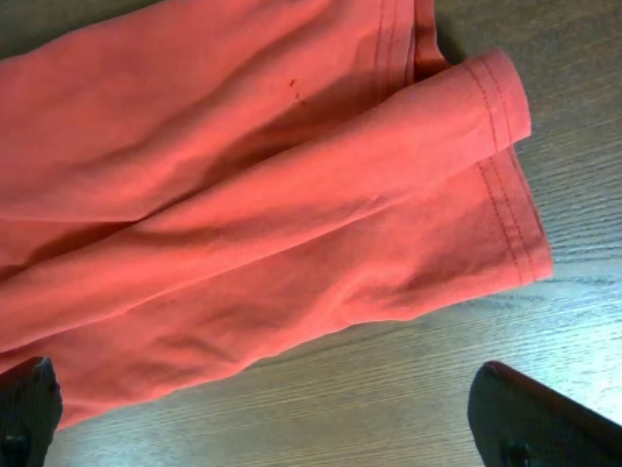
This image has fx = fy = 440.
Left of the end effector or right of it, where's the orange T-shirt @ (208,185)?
Left
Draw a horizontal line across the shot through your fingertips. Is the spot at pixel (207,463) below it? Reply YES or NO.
YES
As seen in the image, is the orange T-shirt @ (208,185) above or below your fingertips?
Above
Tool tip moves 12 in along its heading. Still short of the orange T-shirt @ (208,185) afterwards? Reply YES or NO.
NO
